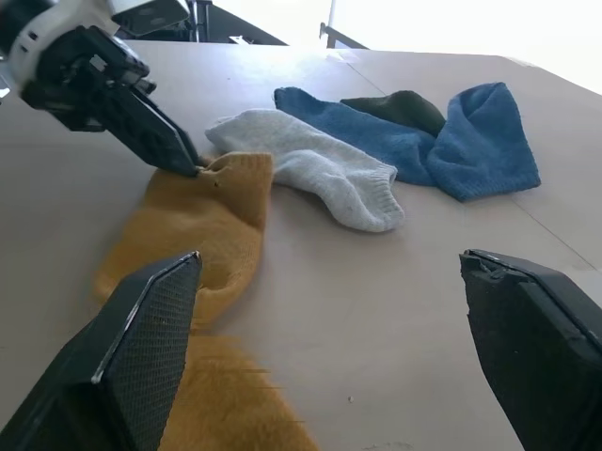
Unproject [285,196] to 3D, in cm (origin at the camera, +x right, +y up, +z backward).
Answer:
(-0.7, 2.1, -26.5)

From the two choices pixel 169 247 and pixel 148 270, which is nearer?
pixel 148 270

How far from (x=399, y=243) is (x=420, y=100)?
0.617 ft

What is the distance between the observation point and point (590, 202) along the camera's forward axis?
30.4 centimetres

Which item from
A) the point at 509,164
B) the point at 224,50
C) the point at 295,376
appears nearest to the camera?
the point at 295,376

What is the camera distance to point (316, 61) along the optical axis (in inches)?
20.28

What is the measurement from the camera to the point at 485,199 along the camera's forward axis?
29.2 centimetres

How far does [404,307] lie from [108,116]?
20.5cm

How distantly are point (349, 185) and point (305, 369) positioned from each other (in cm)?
12.8

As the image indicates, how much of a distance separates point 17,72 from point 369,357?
244 mm

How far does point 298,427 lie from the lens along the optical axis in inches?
5.30

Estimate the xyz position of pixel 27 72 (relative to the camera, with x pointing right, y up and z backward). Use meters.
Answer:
(-0.150, 0.087, -0.205)

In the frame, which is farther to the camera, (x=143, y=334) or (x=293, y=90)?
(x=293, y=90)

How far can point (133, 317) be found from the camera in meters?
0.065

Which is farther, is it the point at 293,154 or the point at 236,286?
the point at 293,154

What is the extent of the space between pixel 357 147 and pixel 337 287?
0.162 metres

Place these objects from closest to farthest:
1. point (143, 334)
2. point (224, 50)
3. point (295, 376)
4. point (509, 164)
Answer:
1. point (143, 334)
2. point (295, 376)
3. point (509, 164)
4. point (224, 50)

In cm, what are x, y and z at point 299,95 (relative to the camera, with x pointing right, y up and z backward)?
(0.4, 12.9, -36.3)

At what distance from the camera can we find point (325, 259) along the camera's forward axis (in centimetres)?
21.9

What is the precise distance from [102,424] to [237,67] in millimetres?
466

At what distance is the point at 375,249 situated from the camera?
0.231 metres

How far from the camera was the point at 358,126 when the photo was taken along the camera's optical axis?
0.342 metres

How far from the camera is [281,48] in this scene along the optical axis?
54.6 cm
